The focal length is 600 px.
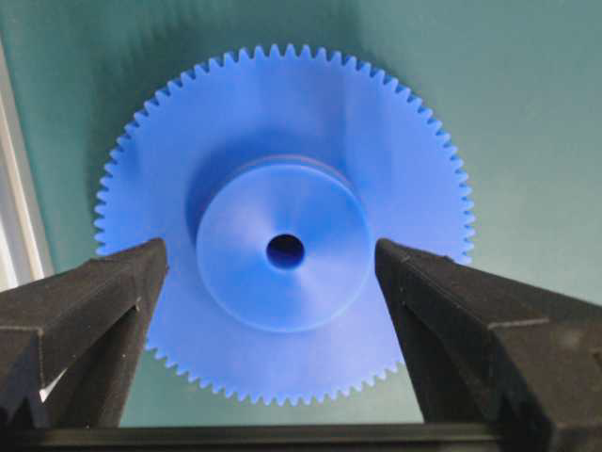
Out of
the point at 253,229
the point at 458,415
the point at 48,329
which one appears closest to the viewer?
the point at 48,329

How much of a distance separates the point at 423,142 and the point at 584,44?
0.213 feet

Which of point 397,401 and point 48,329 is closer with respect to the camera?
point 48,329

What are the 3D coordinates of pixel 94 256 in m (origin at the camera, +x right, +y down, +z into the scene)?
(-0.072, 0.013, 0.220)

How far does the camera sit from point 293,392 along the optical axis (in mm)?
227

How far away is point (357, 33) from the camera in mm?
199

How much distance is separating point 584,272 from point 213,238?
14.0 centimetres

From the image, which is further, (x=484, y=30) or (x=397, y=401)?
(x=397, y=401)

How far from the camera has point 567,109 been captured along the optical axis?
20.8cm

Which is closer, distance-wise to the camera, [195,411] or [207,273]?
[207,273]

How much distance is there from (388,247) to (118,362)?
7.1 cm

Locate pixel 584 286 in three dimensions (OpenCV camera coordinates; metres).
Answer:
(0.112, 0.025, 0.227)

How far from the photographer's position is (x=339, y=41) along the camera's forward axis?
0.200m

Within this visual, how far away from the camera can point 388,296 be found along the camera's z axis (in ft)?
0.511

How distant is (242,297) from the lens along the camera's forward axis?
0.663ft

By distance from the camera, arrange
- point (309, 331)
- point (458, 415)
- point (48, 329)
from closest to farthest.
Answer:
point (48, 329)
point (458, 415)
point (309, 331)

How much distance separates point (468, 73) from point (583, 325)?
0.129 meters

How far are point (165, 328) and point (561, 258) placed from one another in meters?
0.149

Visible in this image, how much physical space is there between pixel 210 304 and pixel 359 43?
10.4 centimetres

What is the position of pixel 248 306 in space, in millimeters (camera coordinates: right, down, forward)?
(-14, 29, 203)

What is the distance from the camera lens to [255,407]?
24.0 cm

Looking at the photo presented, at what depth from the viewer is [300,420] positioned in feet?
0.798

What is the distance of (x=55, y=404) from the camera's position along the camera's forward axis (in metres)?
0.126
